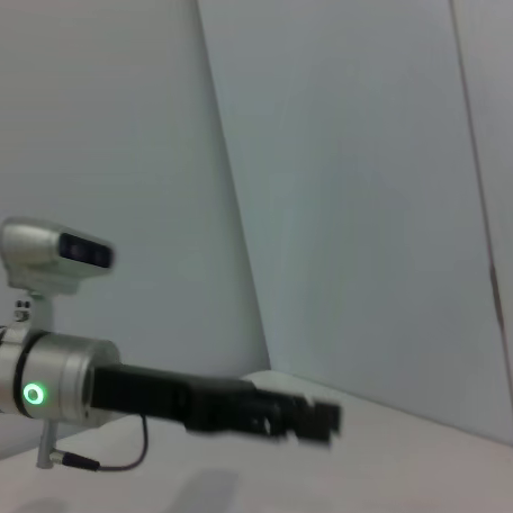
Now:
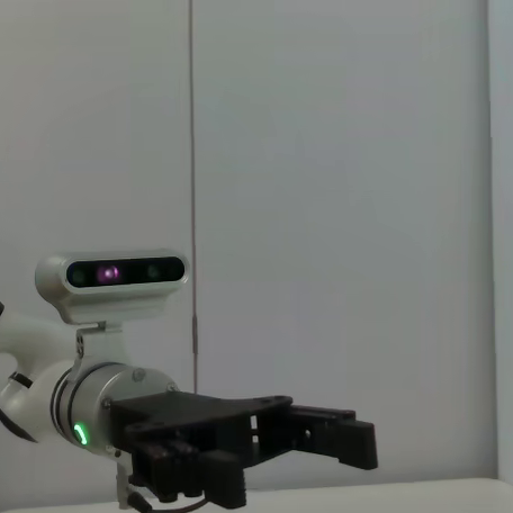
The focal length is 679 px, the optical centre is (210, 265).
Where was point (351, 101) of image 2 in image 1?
[69, 43]
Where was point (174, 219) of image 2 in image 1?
out of view
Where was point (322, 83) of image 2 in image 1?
[35, 27]
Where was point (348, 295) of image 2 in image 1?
[109, 236]
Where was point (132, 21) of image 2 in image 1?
out of view
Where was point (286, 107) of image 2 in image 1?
[2, 57]
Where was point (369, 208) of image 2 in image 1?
[112, 148]
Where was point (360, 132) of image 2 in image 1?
[86, 73]
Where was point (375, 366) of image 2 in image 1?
[148, 297]
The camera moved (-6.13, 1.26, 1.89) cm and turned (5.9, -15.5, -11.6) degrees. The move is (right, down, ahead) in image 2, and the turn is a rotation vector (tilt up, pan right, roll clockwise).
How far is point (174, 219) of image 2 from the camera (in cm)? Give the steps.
Match in image 1: out of view, so can't triangulate
Depth ≈ 75.8 cm
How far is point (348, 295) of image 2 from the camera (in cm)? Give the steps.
Match in image 1: (109, 236)
Lens distortion: small
With the camera's turn undone = (109, 236) rotated by (-5.9, 15.5, 11.6) degrees = (294, 305)
Shift in x = 294 − 348 = -54 px
Pixels from centre = 294 − 210 = 84 px
Depth = (focal length × move right − pixels from centre × move ahead) ÷ shift = (679 × (-6.13) − 84 × 1.89) ÷ (-54) = (-4162.27 − 158.76) ÷ (-54) = -4321.03 ÷ (-54) = 80.0 cm
